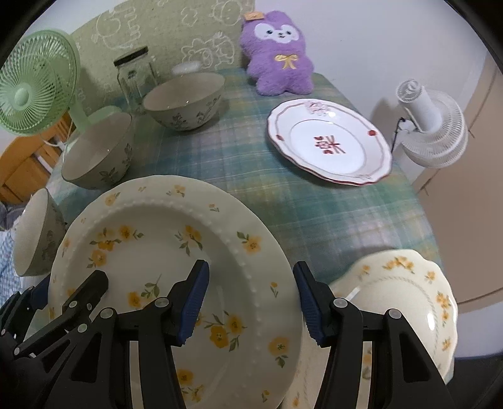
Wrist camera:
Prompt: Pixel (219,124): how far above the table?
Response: Relative to the table, the height of pixel (219,124) is 0.0 in.

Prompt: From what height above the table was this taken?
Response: The lens's height over the table is 7.0 in.

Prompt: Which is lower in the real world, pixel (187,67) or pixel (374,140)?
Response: The one that's lower is pixel (374,140).

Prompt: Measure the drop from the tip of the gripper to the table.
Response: The tool tip's height over the table is 1.8 in.

